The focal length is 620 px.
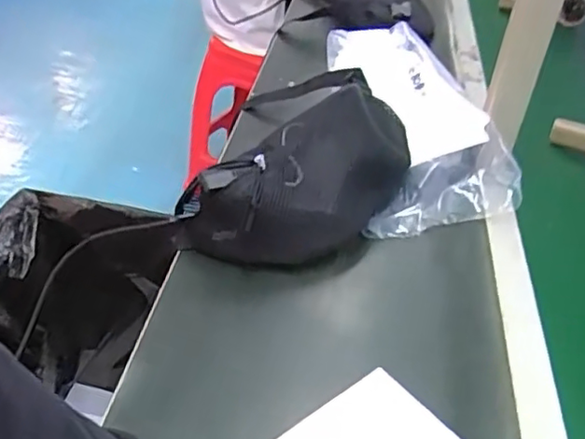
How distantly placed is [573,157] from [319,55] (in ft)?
1.509

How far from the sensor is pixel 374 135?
0.670 meters

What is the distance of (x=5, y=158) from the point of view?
2.032 m

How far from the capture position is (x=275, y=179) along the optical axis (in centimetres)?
60.0

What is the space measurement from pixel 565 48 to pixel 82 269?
36.99 inches

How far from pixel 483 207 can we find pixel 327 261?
7.34 inches

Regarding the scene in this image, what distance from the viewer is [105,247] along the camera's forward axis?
88.1cm

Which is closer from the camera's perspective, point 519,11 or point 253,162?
point 253,162

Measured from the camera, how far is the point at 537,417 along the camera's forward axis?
47.7cm

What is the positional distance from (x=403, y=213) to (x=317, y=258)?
0.382ft

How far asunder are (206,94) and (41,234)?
36.52 inches

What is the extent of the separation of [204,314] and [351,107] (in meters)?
0.272

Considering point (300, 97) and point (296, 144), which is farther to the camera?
point (300, 97)

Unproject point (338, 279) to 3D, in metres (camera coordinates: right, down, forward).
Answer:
(0.043, 0.057, 0.591)

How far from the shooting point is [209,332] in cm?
55.1

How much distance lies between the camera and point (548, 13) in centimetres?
61.3

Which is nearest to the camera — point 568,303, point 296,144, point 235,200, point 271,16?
point 235,200

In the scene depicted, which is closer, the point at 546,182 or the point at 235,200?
the point at 235,200

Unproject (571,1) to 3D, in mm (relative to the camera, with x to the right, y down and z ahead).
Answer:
(487, -380, 1074)

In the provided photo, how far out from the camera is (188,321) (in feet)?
1.841

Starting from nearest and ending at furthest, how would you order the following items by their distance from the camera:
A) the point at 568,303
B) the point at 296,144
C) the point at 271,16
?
the point at 296,144 < the point at 568,303 < the point at 271,16

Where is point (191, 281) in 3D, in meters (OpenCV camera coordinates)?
(-0.094, 0.058, 0.587)

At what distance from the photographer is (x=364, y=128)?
0.671m
